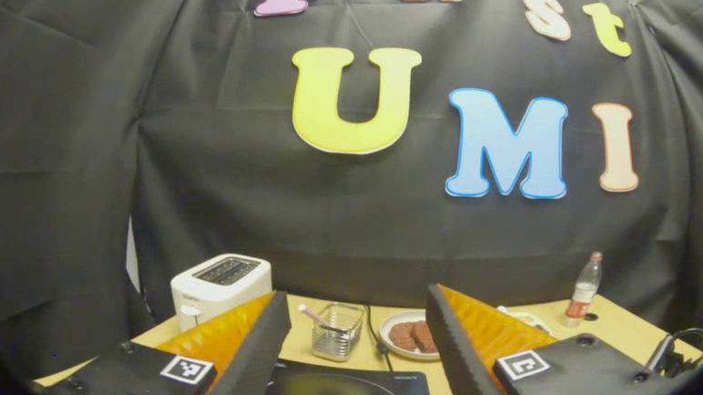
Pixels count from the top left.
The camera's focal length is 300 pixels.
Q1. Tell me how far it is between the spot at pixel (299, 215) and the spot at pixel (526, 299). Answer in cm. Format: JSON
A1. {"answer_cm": 72.9}

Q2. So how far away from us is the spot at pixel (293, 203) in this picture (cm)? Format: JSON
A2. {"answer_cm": 77.1}

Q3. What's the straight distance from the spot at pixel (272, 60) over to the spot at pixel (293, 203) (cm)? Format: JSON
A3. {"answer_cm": 48.8}

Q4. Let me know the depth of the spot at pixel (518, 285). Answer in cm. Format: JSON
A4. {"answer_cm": 72.0}

